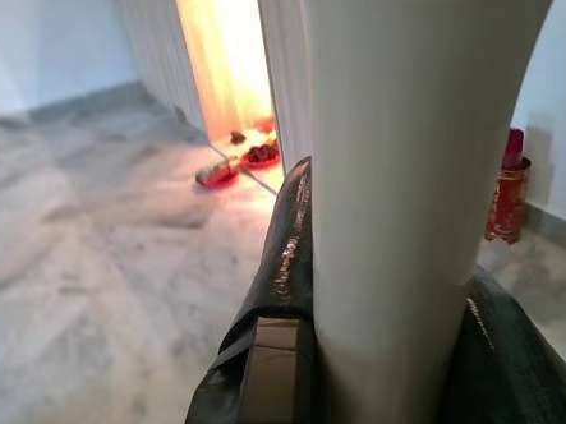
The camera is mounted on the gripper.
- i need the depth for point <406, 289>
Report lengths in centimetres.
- Somewhere near 5.9cm.
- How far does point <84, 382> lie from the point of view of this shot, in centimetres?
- That's 113.4cm.
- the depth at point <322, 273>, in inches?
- Estimated at 2.5in.
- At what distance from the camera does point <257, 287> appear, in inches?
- Its depth is about 3.1in.
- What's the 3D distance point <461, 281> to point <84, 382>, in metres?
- Roughly 1.213m in a straight line.
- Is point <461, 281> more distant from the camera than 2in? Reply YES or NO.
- YES
